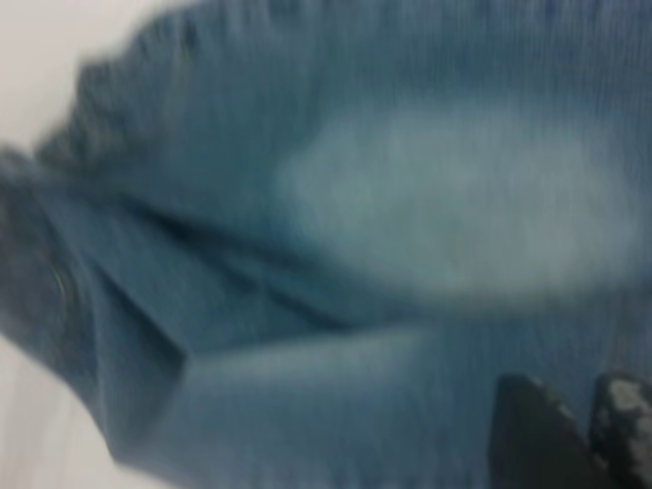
range to the point at x=627, y=469: 11.3 cm
dist the point at x=549, y=426 to the point at x=517, y=418: 0.7 cm
depth of the point at x=517, y=418: 10.7 cm
the point at x=562, y=446 depth from viewpoint: 9.5 cm
